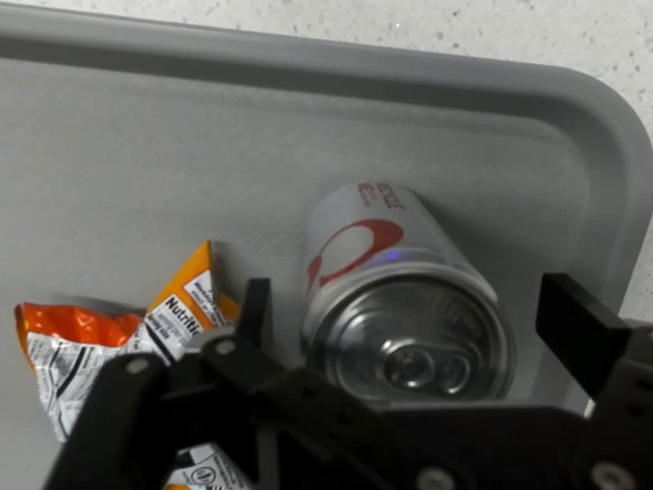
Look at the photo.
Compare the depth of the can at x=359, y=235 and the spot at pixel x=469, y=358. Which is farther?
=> the can at x=359, y=235
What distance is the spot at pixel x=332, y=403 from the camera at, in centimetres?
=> 8.7 cm
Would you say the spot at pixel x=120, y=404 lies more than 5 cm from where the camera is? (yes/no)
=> yes
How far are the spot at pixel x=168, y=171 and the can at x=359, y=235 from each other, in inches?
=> 4.0 in
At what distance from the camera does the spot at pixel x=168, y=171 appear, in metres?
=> 0.215 m
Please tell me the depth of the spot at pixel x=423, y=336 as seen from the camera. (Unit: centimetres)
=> 13.2 cm
